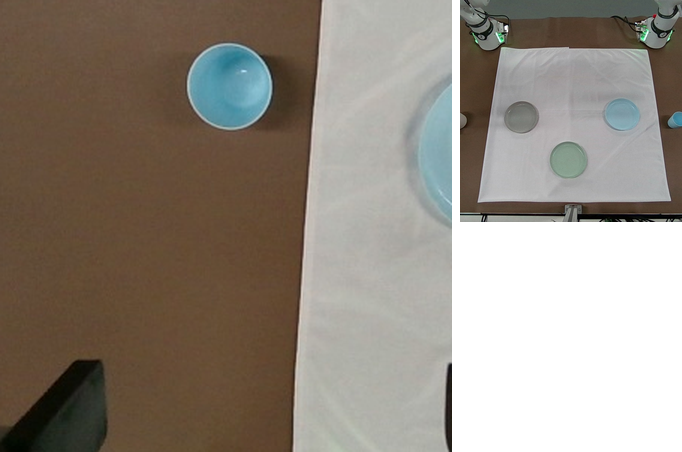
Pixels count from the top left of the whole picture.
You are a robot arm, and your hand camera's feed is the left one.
The physical width of the cup located at 230,87 comes out to 84mm.
The depth at the cup located at 230,87 is 588mm.
